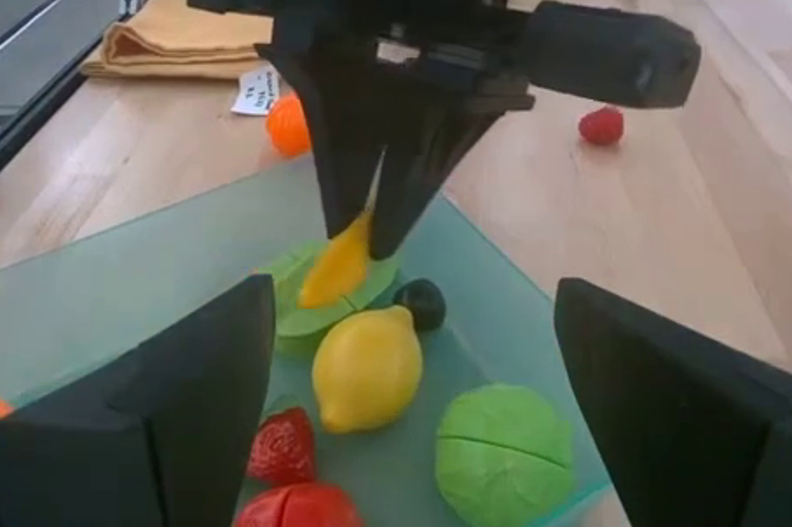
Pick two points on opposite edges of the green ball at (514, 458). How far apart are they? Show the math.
Physical span ≈ 4.4 cm
Endpoints: (436, 458), (571, 458)
Apparent span = 571 - 436 = 135 px
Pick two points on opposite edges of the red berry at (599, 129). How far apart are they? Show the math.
Physical span ≈ 2.5 cm
Endpoints: (584, 137), (621, 118)
Apparent span = √((621 - 584)² + (137 - 118)²) = 42 px
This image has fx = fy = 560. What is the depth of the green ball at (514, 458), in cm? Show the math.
Depth = focal length × physical span / apparent span = 560 × 4.4 / 135 = 18.3 cm
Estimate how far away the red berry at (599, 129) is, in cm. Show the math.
Depth = focal length × physical span / apparent span = 560 × 2.5 / 42 = 33.3 cm
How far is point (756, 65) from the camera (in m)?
0.428
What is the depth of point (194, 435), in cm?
6.8
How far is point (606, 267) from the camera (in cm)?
29.0
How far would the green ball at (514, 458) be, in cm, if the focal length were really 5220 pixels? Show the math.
Depth = focal length × physical span / apparent span = 5220 × 4.4 / 135 = 170.1 cm
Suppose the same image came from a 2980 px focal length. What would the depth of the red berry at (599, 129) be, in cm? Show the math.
Depth = focal length × physical span / apparent span = 2980 × 2.5 / 42 = 177.4 cm
